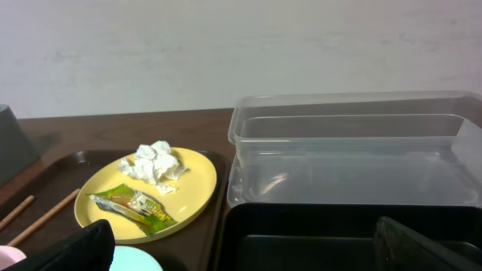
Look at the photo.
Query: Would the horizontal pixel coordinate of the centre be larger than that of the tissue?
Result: Yes.
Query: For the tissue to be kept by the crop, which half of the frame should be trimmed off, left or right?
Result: Right.
